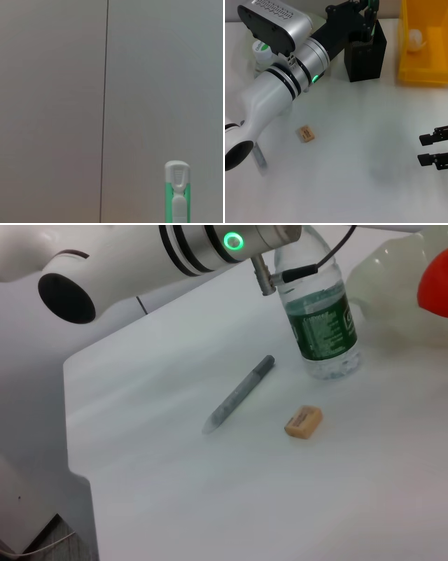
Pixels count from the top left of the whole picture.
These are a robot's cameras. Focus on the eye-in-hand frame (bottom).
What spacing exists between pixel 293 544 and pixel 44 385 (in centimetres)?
70.1

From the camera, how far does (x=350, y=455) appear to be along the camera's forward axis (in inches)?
13.86

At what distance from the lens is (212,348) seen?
2.024 ft

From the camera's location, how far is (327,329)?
1.331 feet

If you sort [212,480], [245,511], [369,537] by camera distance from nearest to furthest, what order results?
[369,537]
[245,511]
[212,480]

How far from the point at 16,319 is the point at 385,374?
0.673 metres

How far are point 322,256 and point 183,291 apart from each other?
544mm

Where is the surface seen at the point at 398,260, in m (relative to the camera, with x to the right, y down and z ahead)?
(0.201, -0.158, 0.507)

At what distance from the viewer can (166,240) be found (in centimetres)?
35.3

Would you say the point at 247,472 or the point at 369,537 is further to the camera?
the point at 247,472

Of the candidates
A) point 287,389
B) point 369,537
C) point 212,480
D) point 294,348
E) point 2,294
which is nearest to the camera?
point 369,537

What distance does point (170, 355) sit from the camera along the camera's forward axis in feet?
2.160

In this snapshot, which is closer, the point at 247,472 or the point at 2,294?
the point at 247,472

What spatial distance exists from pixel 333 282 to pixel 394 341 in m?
0.113

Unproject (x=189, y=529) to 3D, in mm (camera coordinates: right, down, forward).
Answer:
(-33, 114, 356)

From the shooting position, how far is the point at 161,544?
0.355m

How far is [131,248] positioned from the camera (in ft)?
1.217

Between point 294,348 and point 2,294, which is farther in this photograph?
point 2,294

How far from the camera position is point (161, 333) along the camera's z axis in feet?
2.444

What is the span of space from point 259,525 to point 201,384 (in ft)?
0.825

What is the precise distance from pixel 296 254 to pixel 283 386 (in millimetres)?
146

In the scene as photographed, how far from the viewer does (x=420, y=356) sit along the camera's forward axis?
16.44 inches

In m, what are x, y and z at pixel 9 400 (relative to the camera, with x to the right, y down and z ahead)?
(-0.432, 0.014, 0.847)
